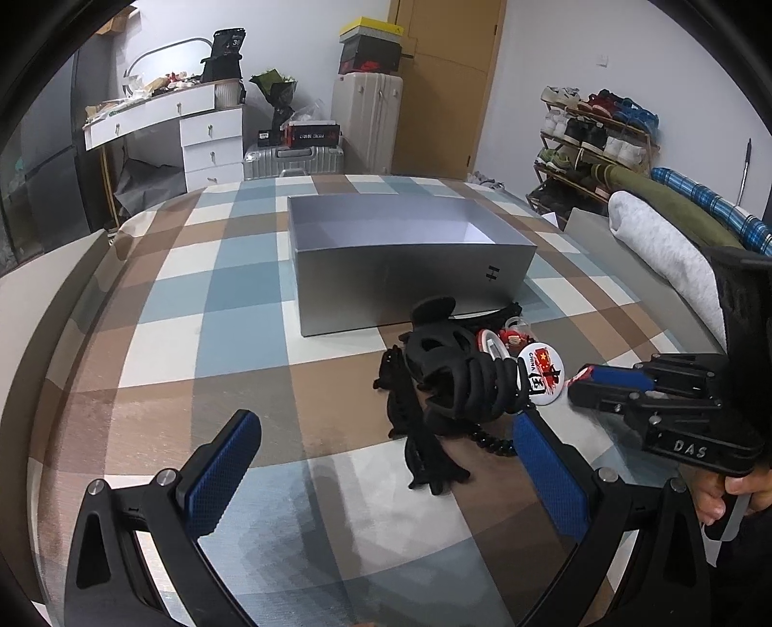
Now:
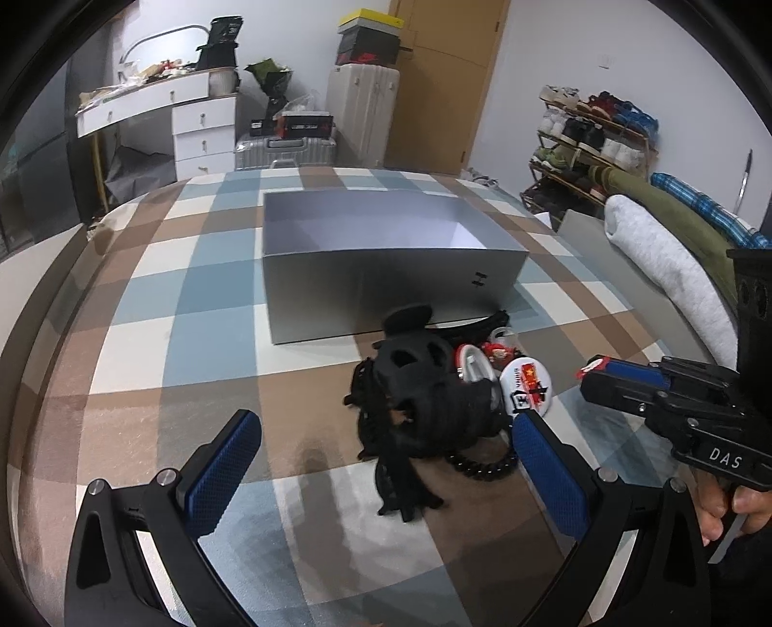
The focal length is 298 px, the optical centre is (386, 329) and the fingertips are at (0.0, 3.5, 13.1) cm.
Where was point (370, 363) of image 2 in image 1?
[397, 350]
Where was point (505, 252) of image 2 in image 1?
[515, 246]
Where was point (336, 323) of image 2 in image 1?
[361, 316]
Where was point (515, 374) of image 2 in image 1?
[530, 358]
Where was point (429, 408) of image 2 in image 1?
[463, 380]
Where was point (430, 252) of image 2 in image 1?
[445, 247]
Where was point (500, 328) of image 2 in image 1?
[513, 318]
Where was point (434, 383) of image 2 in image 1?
[466, 358]
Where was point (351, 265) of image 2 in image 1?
[377, 261]
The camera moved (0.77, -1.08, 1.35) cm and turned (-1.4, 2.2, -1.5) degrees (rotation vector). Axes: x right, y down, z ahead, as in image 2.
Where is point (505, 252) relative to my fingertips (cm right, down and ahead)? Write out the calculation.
Match in image 1: (515, 246)
Lens distortion: small
With the camera's turn undone = (515, 246) rotated by (1.4, -2.2, 1.5) degrees = (505, 243)
Parallax in y = 243 - 252 = -9 px, too small to triangulate
Depth ~ 18.8 cm
Right of the camera ~ 8.2 cm
Down from the camera ~ -5.3 cm
From the fingertips = (right, down, depth) - fingertips = (8.2, -5.3, 18.8) - (0.0, 3.5, 13.1) = (8.2, -8.8, 5.7) cm
Between the fingers? no
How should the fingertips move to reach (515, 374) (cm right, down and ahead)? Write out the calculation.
Match in image 1: (530, 358)
Lens distortion: small
With the camera's turn undone = (530, 358) rotated by (1.4, -2.2, 1.5) degrees = (515, 354)
Parallax in y = 354 - 374 = -20 px
Pixels from centre = 354 - 329 = 25 px
Depth = (focal length * move down - pixels from centre * move ahead) / parallax = (298 * (-1.08) - 25 * 1.35) / (-20) = (-321.84 - 33.75) / (-20) = -355.59 / (-20) = 17.8 cm
Right of the camera ~ 8.4 cm
Down from the camera ~ 2.9 cm
From the fingertips = (right, down, depth) - fingertips = (8.4, 2.9, 17.8) - (0.0, 3.5, 13.1) = (8.4, -0.6, 4.7) cm
Between the fingers? no
